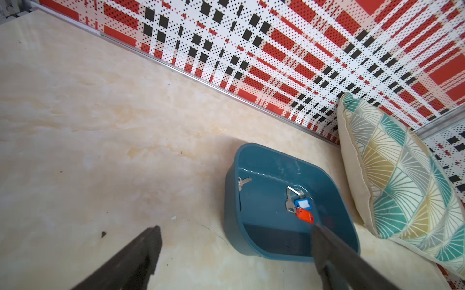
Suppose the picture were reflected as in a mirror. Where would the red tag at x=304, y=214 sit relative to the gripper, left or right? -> Left.
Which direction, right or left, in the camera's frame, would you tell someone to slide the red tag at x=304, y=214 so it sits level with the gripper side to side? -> Left.
